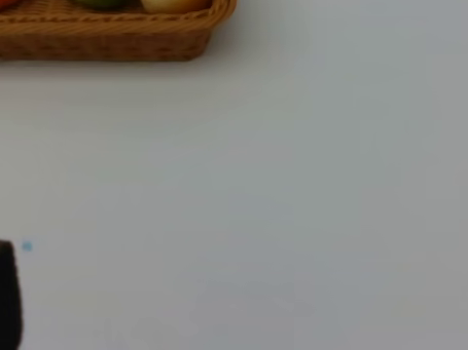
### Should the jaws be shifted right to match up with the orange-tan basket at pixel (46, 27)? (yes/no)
No

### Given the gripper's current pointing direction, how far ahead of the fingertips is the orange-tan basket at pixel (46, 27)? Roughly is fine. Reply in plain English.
The approach depth from the fingertips to the orange-tan basket at pixel (46, 27) is about 15 inches.

